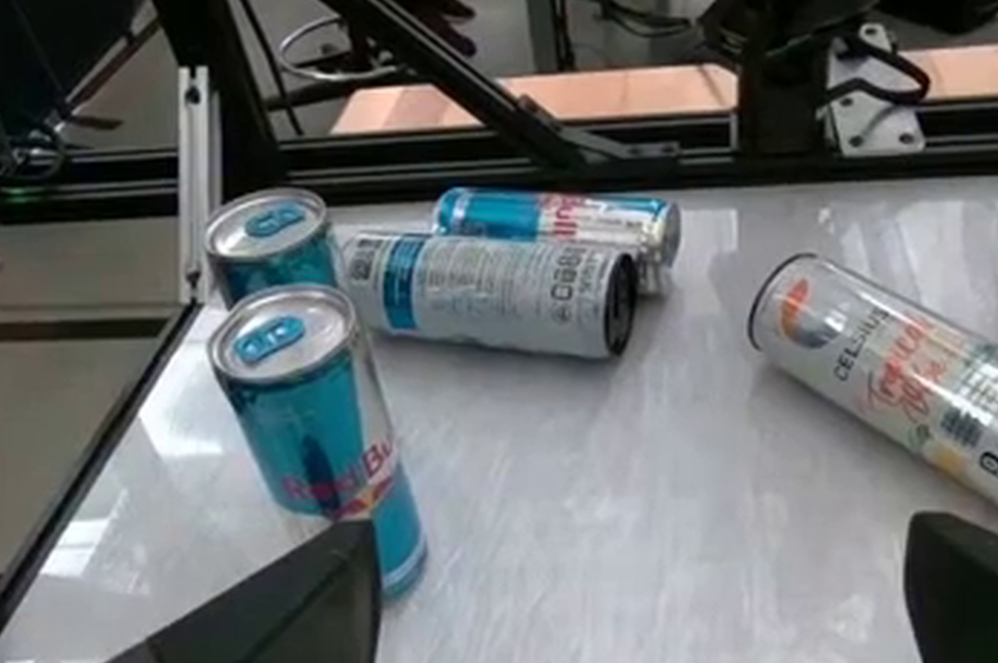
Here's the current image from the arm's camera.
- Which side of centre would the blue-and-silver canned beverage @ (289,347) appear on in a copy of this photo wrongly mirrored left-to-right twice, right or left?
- Left.
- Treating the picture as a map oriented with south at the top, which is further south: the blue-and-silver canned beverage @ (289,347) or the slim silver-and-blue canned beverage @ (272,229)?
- The slim silver-and-blue canned beverage.
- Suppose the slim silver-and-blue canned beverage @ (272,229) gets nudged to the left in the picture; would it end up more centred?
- No.
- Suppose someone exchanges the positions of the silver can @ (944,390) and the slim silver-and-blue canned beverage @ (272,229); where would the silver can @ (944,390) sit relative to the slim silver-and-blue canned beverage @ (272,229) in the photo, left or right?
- Left.
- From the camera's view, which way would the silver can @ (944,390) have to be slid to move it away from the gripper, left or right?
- Right.
